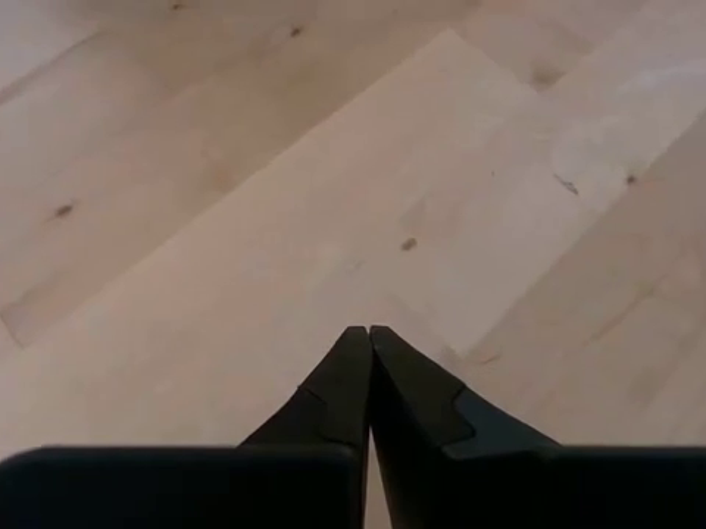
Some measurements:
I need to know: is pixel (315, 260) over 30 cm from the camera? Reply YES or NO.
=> NO
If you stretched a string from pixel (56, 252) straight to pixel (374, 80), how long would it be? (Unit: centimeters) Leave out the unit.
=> 13.2
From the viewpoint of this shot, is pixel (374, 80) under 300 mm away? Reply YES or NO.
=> YES
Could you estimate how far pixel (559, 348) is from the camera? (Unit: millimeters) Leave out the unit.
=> 153
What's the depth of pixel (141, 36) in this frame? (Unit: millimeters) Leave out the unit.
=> 190
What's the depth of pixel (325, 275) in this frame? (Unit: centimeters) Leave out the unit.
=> 15.8
